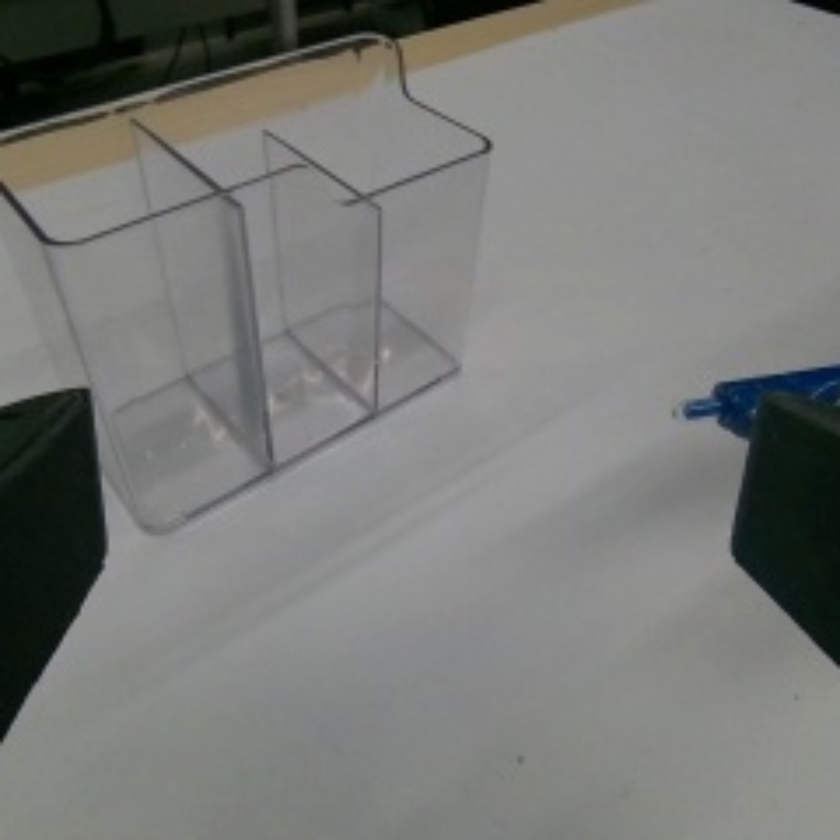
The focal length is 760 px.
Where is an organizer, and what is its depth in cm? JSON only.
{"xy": [239, 211], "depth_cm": 16.9}
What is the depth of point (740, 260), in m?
0.324
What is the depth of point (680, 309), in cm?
30.0
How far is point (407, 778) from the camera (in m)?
0.176
